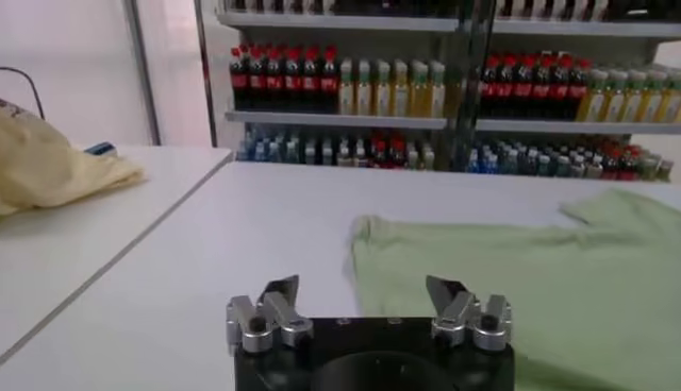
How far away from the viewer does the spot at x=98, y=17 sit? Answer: 189.1 cm.
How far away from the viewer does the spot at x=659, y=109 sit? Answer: 137.7 cm.
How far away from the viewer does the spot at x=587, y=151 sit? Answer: 157.5 cm.
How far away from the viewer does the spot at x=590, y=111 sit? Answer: 138.9 cm.
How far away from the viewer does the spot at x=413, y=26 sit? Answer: 129.9 cm.
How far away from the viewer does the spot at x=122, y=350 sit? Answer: 27.6 cm.
